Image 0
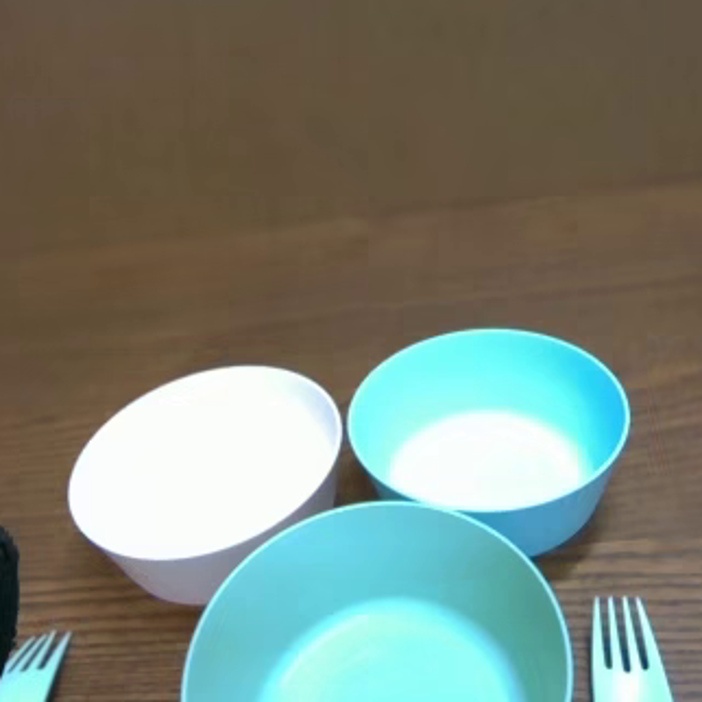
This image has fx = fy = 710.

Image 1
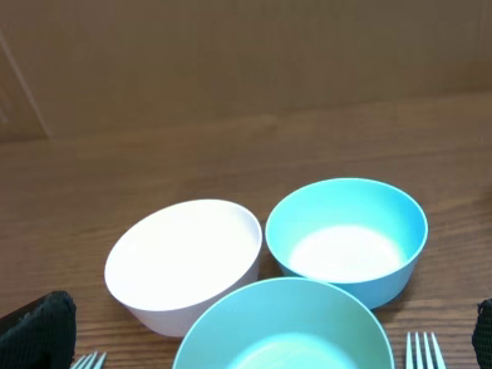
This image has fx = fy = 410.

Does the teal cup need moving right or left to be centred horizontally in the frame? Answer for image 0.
left
